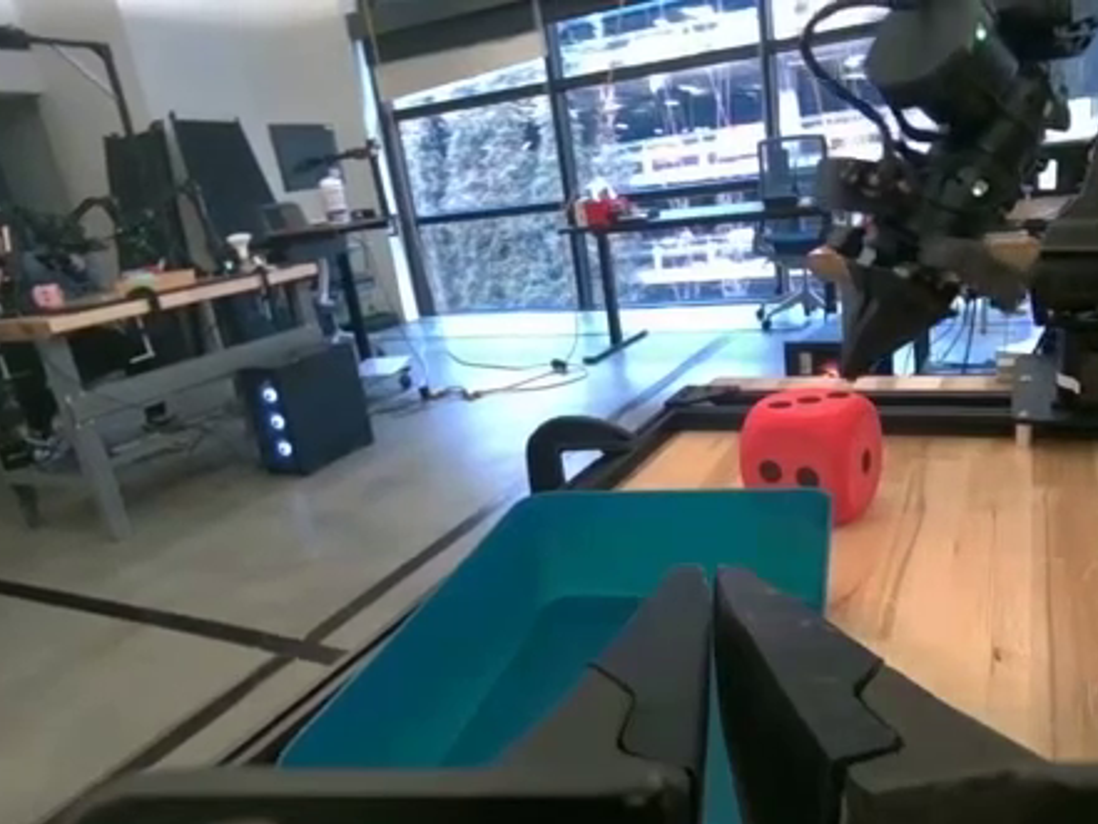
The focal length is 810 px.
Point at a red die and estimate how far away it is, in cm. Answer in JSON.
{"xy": [812, 431], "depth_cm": 53.7}
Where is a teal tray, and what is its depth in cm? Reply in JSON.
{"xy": [479, 663], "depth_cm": 42.1}
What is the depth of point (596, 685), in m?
0.071
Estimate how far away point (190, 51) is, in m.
4.128
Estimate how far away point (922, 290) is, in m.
0.499
